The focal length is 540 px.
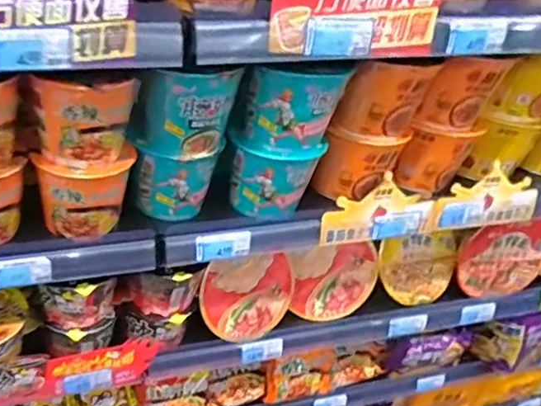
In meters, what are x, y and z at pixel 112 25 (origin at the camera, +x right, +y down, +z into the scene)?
(-0.156, -0.171, 0.536)

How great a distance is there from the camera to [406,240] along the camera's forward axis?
1.12m

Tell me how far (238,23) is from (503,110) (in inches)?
21.47

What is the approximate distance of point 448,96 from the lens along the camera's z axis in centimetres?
89.7

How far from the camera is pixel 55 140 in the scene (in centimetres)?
59.6

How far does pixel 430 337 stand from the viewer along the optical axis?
1185 mm

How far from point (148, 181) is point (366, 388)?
0.77 meters

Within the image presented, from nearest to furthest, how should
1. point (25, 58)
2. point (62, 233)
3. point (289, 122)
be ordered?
point (25, 58), point (62, 233), point (289, 122)

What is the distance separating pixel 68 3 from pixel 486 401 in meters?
1.42

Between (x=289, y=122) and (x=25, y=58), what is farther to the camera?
(x=289, y=122)

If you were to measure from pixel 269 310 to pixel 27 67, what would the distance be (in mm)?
607

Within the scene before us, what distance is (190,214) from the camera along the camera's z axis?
0.77m

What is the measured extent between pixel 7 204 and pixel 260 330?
50.3 cm

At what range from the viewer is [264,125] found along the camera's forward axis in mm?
745

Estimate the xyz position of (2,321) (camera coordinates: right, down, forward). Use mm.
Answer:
(-385, 167, 701)

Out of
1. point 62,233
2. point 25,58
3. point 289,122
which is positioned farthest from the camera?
point 289,122

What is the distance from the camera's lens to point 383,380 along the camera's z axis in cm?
124.0

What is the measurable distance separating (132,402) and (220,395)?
7.18 inches

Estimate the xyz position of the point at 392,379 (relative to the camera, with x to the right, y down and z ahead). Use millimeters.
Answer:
(256, 391, 1246)

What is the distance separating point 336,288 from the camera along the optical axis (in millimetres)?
1033

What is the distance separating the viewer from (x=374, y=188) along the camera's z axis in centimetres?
88.0

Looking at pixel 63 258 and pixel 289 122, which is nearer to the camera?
pixel 63 258
